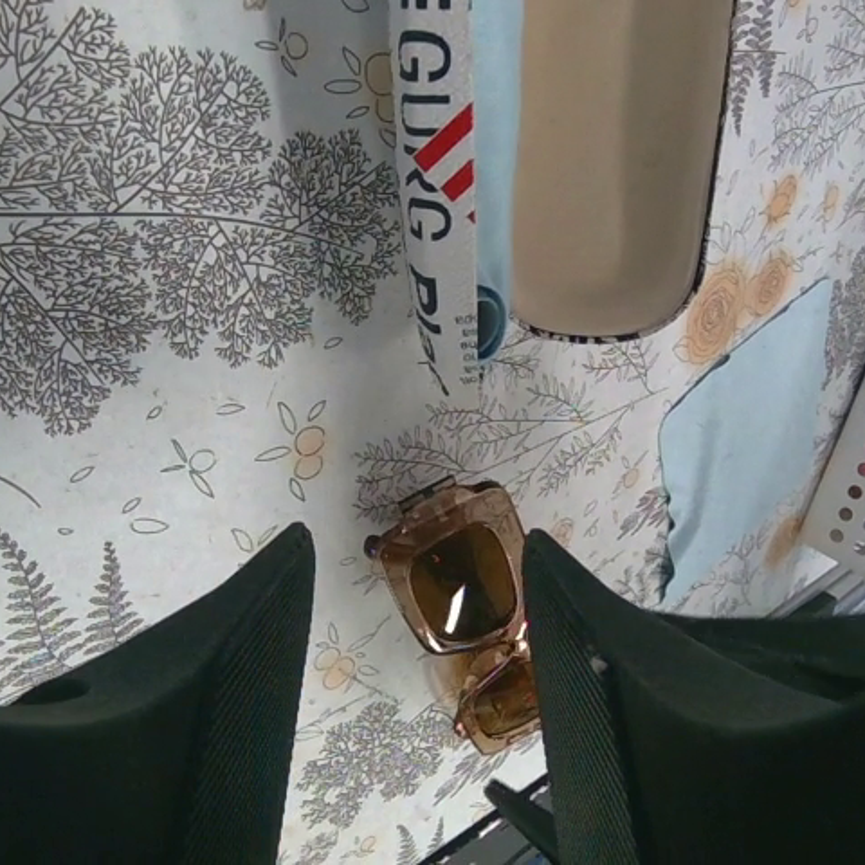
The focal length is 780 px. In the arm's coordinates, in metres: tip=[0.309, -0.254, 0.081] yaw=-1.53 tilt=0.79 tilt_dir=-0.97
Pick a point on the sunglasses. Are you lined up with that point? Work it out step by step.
Sunglasses: pixel (458, 597)
Going straight down, the gripper lands at: (238, 412)
Error right in the picture ~ 0.050 m
Error up in the picture ~ -0.068 m
Picture right, in the arm's axes = (cos(yaw), sin(yaw)) = (cos(-1.53), sin(-1.53)) = (0.041, -0.999)
Picture up, in the arm's axes = (-sin(yaw), cos(yaw)) = (0.999, 0.041)
Move = error right * picture right + error up * picture up = 0.050 * (0.041, -0.999) + (-0.068) * (0.999, 0.041) = (-0.066, -0.053) m
Goal = tip + move = (0.309, -0.254) + (-0.066, -0.053) = (0.243, -0.307) m
Length of the move = sqrt((-0.066)**2 + (-0.053)**2) = 0.085 m
Lined up (within 0.02 m)? 0.085 >= 0.02, so no
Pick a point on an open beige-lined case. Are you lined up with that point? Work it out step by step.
Open beige-lined case: pixel (610, 163)
Going straight down, the gripper lands at: (238, 412)
Error right in the picture ~ 0.103 m
Error up in the picture ~ 0.055 m
Picture right, in the arm's axes = (cos(yaw), sin(yaw)) = (cos(-1.53), sin(-1.53)) = (0.041, -0.999)
Picture up, in the arm's axes = (-sin(yaw), cos(yaw)) = (0.999, 0.041)
Move = error right * picture right + error up * picture up = 0.103 * (0.041, -0.999) + 0.055 * (0.999, 0.041) = (0.059, -0.101) m
Goal = tip + move = (0.309, -0.254) + (0.059, -0.101) = (0.368, -0.355) m
Length of the move = sqrt(0.059**2 + (-0.101)**2) = 0.117 m
Lined up (within 0.02 m)? 0.117 >= 0.02, so no
